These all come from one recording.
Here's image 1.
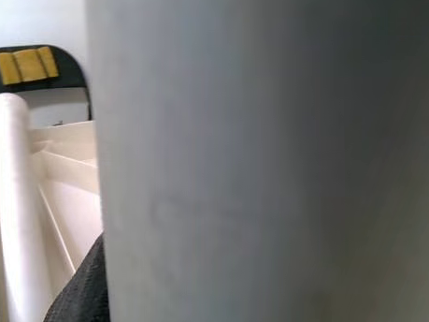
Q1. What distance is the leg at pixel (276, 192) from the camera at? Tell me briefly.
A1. Looks like 5.0 cm.

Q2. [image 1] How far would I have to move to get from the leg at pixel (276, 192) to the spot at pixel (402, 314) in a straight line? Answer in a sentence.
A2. It's about 3.1 cm.

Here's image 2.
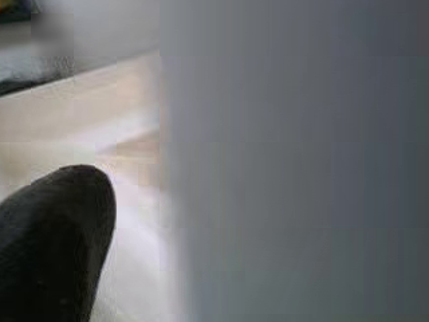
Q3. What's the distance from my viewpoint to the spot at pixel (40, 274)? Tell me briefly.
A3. About 7.4 cm from the camera.

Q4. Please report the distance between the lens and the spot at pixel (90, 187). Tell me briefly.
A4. Depth: 8.5 cm.

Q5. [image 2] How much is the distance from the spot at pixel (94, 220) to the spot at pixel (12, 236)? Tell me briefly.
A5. ~1.4 cm

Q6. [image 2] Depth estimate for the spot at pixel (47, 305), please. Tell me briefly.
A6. About 7.4 cm.

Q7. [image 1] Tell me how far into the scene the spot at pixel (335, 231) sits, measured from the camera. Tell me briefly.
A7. Close to 5.2 cm.

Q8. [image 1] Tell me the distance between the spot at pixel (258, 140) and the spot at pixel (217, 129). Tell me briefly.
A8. Straight line: 0.5 cm.

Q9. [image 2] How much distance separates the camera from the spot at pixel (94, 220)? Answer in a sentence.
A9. The depth is 8.3 cm.

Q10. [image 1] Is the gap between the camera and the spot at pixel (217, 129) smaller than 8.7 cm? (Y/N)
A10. Y

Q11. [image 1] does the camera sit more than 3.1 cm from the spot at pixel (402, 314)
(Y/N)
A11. Y

